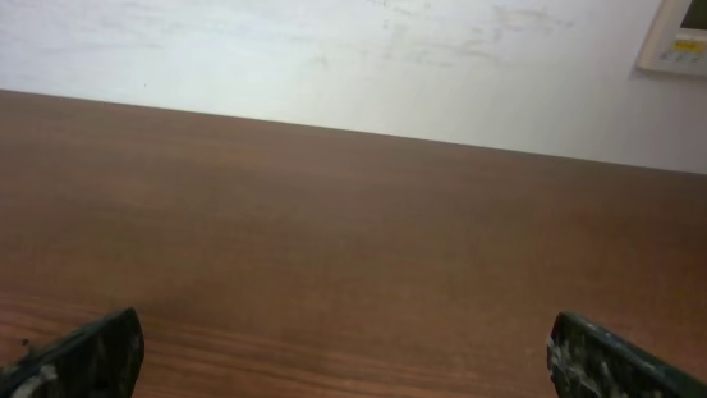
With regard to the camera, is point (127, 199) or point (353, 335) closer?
point (353, 335)

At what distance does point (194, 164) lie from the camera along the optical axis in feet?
1.613

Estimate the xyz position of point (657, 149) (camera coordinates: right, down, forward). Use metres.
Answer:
(0.446, -0.073, 0.610)

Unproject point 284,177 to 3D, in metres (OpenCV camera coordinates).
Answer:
(-0.082, -0.026, 0.490)

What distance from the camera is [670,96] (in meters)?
0.570

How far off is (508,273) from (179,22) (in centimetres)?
52.2

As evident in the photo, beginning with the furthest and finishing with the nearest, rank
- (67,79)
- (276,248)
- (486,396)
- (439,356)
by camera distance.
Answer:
1. (67,79)
2. (276,248)
3. (439,356)
4. (486,396)

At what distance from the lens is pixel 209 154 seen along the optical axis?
517 millimetres

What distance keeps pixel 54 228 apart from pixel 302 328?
0.823 feet

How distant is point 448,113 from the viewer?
60.2 cm

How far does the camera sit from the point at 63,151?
0.485m

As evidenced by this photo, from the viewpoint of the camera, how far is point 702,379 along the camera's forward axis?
309 mm

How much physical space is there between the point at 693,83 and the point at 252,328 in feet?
2.104

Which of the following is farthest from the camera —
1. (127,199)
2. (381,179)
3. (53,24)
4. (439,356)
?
(53,24)

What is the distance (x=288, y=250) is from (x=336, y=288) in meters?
0.064

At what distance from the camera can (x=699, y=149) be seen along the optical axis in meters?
0.606

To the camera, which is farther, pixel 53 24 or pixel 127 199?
pixel 53 24

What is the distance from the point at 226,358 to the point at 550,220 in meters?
0.371

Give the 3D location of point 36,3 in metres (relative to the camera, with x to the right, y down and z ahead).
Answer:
(-0.441, -0.272, 0.555)

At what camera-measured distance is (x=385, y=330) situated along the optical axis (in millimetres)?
313

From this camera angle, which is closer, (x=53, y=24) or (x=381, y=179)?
(x=381, y=179)

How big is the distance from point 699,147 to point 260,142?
63.2 cm

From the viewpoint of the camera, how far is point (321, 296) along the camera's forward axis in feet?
1.105
